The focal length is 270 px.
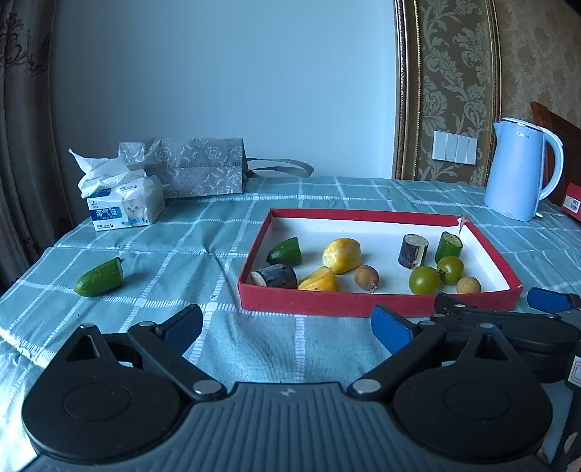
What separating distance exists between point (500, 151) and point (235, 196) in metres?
0.624

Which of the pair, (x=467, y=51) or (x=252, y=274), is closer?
(x=252, y=274)

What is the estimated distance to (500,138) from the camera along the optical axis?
461 millimetres

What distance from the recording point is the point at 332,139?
0.757 metres

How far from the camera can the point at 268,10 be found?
0.579 meters

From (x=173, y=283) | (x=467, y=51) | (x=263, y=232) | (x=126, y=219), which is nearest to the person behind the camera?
(x=173, y=283)

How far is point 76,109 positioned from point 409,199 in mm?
1140

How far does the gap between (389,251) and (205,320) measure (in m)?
0.247

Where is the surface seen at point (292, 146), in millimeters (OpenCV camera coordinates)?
(16, -282, 774)

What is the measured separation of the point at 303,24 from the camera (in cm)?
59.8

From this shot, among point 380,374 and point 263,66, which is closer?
point 380,374

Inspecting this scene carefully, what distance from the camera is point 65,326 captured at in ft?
0.709

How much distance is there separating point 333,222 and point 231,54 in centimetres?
62.6

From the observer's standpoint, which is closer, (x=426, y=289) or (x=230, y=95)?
(x=426, y=289)

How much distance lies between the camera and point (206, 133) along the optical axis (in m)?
0.764

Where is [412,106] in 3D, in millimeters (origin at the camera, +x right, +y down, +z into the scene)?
(354, -384, 644)

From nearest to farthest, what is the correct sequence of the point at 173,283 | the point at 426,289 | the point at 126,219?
the point at 426,289, the point at 173,283, the point at 126,219

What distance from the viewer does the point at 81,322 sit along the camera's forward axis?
22.8 cm

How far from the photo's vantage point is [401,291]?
279mm

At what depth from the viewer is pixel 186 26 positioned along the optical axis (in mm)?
600

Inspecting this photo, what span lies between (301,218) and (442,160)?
23.43 inches

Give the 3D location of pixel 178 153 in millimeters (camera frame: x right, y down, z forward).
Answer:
(-228, -186, 516)

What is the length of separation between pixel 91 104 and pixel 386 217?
3.350 ft
